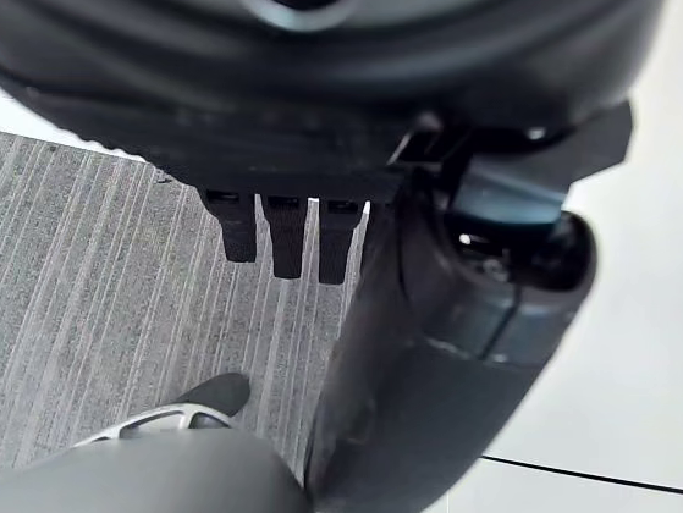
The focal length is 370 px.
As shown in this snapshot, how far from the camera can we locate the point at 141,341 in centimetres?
55.8

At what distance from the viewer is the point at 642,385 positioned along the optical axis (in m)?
0.27

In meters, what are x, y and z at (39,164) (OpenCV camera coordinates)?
(-0.500, -0.152, 0.627)

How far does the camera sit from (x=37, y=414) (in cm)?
50.3

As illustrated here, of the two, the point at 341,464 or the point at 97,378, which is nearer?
the point at 341,464

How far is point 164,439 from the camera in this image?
0.364 ft

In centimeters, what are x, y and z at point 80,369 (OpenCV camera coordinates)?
(-37.8, 16.4, 53.1)

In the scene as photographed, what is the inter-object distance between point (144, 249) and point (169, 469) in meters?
0.58

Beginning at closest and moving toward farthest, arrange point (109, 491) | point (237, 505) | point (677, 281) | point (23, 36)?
point (23, 36), point (109, 491), point (237, 505), point (677, 281)

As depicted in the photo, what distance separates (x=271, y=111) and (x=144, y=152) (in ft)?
0.09

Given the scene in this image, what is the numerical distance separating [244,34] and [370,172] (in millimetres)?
31

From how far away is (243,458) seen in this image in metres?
0.11

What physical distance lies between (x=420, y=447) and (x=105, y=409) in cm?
60.7

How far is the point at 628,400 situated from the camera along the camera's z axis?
0.28 m

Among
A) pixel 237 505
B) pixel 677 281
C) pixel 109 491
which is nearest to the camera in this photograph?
pixel 109 491

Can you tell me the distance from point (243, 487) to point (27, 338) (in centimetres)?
61.4

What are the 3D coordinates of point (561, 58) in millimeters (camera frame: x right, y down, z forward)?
(27, -24, 46)

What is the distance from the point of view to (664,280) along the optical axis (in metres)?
0.27

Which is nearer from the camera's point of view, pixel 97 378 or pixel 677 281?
pixel 677 281

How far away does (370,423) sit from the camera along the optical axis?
2.34 inches

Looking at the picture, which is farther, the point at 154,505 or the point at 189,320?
the point at 189,320

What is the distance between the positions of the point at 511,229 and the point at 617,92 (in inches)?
0.89

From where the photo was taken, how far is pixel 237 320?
593mm
